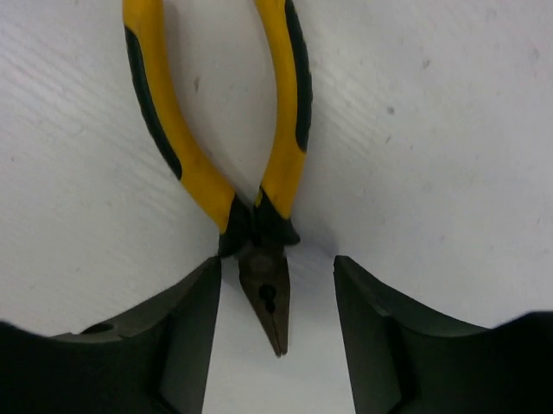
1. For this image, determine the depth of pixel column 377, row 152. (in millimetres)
About 136 millimetres.
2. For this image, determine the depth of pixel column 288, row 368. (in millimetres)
About 183 millimetres.
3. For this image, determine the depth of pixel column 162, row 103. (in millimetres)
About 107 millimetres.
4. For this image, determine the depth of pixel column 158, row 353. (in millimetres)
About 73 millimetres.
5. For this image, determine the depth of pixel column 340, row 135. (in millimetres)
About 132 millimetres.
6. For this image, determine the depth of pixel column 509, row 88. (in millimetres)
About 130 millimetres.
